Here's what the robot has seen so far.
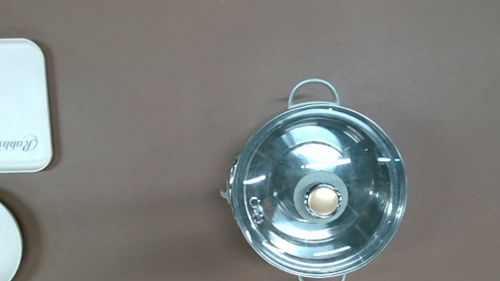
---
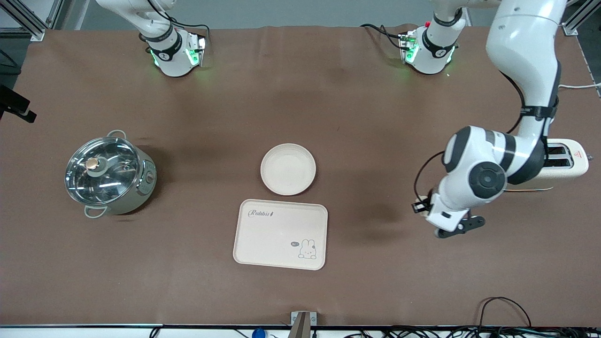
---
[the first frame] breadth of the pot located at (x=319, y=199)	24 cm
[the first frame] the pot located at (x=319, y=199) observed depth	46 cm
